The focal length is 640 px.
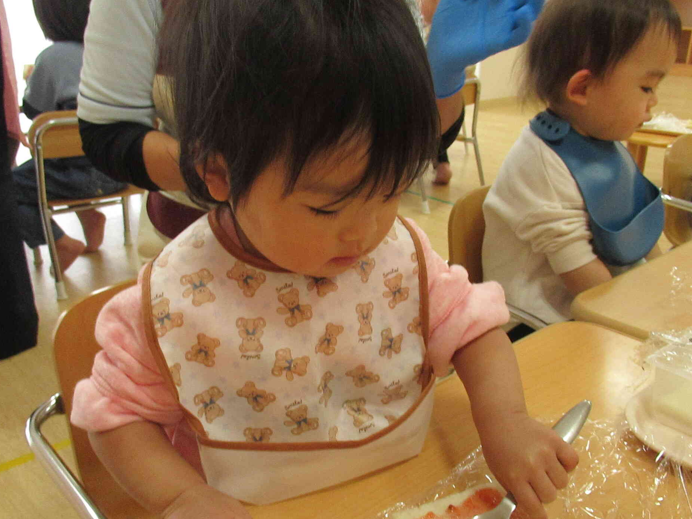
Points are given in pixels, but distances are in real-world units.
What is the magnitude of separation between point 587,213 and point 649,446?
70cm

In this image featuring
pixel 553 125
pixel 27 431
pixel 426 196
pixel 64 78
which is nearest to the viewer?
pixel 27 431

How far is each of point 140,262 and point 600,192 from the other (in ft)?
3.02

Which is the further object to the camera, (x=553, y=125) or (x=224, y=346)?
(x=553, y=125)

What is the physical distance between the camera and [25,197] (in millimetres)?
2508

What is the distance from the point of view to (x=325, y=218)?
21.6 inches

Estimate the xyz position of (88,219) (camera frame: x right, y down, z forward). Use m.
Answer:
(-1.12, -0.17, 2.80)

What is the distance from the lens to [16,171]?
2.55m

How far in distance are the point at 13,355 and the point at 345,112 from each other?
1.85 m

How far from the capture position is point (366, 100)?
1.68 ft

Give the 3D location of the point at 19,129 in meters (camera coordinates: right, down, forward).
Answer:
(-0.91, -0.36, 1.80)

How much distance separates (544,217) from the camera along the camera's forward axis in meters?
1.21

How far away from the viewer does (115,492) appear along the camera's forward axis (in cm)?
85

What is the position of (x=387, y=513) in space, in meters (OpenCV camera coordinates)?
(0.04, 0.22, 0.55)

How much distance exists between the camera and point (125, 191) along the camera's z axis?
99.2 inches

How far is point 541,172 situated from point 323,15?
825 mm

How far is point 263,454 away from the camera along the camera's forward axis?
0.64 metres

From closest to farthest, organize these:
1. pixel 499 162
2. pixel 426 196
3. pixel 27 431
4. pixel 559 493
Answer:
1. pixel 559 493
2. pixel 27 431
3. pixel 426 196
4. pixel 499 162

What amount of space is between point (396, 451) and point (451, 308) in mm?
177

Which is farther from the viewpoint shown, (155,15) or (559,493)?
(155,15)

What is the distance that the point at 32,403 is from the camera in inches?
69.0

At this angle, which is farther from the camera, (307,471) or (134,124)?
(134,124)

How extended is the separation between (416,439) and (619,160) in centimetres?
87
